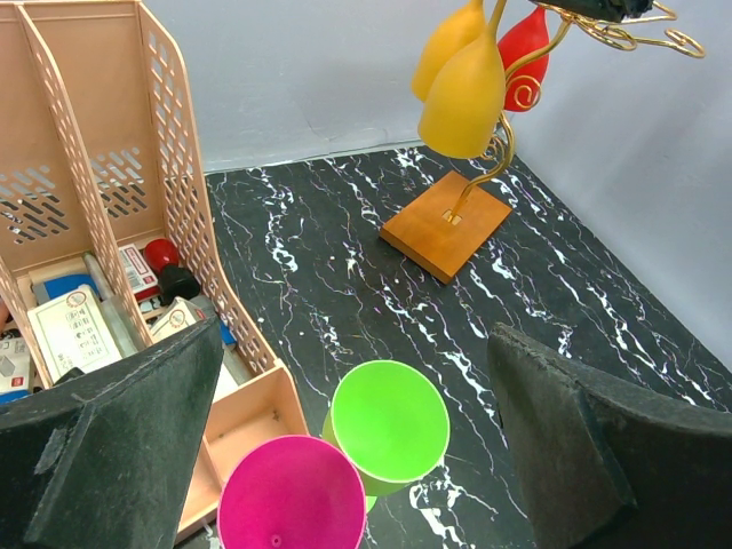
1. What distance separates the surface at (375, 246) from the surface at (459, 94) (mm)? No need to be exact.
241 millimetres
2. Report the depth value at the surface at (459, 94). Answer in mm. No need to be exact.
450 millimetres
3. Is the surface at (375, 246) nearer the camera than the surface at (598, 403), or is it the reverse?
the surface at (598, 403)
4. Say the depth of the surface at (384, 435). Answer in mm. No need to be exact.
351 millimetres
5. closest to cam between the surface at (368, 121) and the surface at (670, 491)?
the surface at (670, 491)
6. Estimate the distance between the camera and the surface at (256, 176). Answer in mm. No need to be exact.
662 millimetres
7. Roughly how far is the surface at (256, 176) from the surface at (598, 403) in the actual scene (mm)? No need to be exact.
636 millimetres
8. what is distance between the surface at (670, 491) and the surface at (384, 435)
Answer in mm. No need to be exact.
306 millimetres
